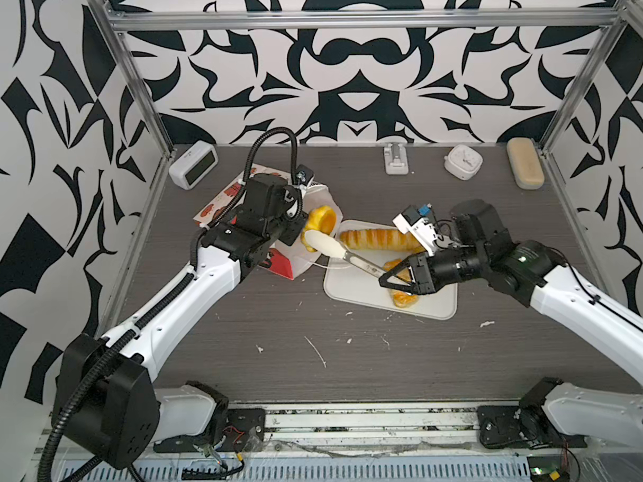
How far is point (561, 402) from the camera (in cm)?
61.5
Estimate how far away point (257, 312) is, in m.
0.90
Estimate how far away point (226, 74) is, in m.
1.09
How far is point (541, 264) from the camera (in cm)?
54.4
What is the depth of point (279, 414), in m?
0.78
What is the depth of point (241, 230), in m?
0.61
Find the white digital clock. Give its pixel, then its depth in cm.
(191, 169), 108.7 cm
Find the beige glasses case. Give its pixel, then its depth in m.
(527, 170), 1.125 m
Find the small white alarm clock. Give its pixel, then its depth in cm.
(462, 161), 115.0 cm
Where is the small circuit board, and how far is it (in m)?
(549, 472), 0.714 m
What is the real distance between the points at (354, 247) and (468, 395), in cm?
39.4
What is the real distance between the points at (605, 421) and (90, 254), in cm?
100.9
